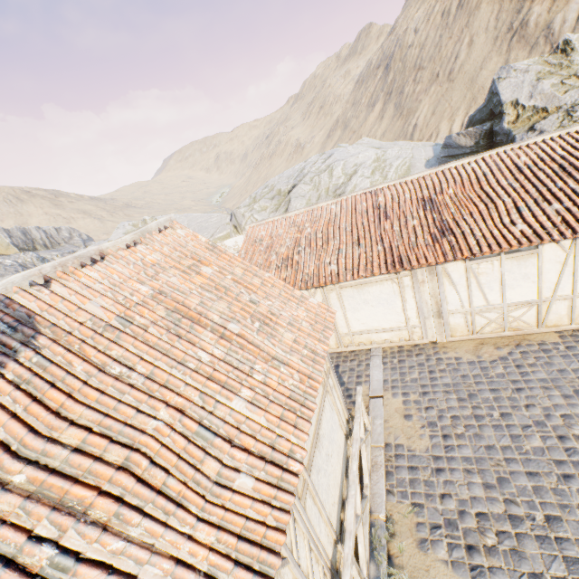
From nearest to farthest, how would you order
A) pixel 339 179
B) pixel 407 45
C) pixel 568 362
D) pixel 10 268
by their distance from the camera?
pixel 568 362
pixel 339 179
pixel 10 268
pixel 407 45

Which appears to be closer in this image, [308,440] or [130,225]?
[308,440]

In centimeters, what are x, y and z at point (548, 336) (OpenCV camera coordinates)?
(693, 127, 774)

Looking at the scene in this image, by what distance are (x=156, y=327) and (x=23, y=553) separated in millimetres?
2444

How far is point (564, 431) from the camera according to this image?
562 centimetres

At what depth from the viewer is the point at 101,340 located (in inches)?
144

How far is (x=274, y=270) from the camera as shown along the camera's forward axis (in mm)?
9359

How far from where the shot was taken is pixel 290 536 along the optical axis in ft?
10.9

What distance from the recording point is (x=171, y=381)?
12.0 ft

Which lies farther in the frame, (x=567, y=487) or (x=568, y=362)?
(x=568, y=362)

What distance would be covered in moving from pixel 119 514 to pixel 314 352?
11.3 ft

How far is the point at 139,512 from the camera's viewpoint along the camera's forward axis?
2.58 m

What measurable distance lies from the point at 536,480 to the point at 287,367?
4.88 m

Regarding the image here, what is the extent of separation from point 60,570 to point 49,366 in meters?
1.84

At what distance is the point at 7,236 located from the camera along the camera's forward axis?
119 feet

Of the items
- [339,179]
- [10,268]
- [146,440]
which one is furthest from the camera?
[10,268]

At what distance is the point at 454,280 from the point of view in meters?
7.91

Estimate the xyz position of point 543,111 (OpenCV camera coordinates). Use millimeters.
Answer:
(11649, -8160, 13289)

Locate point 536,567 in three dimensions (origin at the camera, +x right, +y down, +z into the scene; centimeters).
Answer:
(357, 403, 420)

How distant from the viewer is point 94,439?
9.32 feet

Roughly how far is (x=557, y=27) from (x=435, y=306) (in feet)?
118

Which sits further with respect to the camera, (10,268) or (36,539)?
(10,268)

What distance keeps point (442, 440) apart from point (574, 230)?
204 inches
